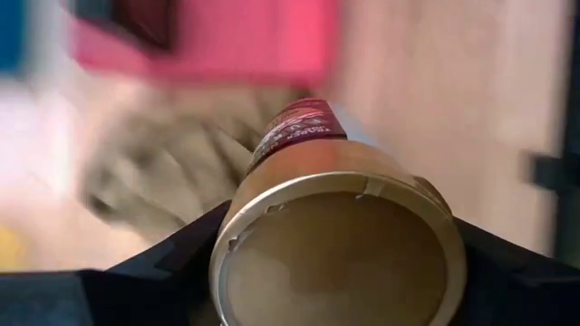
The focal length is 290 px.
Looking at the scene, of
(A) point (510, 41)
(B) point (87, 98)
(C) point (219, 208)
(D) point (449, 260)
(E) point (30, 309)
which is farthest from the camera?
(B) point (87, 98)

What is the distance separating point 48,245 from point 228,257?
1.009 feet

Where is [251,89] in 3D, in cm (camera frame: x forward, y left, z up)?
(21.0, 2.9, 5.5)

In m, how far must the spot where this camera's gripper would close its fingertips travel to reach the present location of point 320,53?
0.114

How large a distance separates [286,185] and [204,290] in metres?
0.036

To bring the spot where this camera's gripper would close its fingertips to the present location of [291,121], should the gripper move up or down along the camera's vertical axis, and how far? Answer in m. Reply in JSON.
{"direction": "up", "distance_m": 0.035}

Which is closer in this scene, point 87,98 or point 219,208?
point 219,208

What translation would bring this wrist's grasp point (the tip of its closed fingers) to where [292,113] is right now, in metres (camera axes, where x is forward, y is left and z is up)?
(0.013, 0.010, 0.041)

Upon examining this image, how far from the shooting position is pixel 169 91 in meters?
0.233

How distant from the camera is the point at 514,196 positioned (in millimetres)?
232

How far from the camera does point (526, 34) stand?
22.8 cm

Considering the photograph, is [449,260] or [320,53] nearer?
[449,260]

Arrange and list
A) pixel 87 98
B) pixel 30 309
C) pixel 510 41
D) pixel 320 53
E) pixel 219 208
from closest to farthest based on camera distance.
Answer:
1. pixel 30 309
2. pixel 219 208
3. pixel 320 53
4. pixel 510 41
5. pixel 87 98

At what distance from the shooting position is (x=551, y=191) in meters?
0.229

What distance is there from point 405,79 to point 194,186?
184 millimetres

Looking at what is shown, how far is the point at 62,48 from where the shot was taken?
269 millimetres

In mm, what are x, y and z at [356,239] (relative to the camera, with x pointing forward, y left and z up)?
(62, -14, -16)

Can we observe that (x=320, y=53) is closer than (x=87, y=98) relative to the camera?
Yes

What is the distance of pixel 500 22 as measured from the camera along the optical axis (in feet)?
0.754

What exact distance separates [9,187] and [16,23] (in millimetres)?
155

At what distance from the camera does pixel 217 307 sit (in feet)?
0.222

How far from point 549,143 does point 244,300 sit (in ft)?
0.892

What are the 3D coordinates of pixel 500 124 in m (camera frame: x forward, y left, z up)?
(0.232, -0.167, 0.033)

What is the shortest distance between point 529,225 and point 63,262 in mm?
409

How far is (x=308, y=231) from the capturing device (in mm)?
62

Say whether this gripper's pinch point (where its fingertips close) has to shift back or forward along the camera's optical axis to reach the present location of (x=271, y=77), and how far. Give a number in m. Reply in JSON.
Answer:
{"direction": "forward", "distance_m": 0.078}

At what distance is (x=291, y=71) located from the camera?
185 millimetres
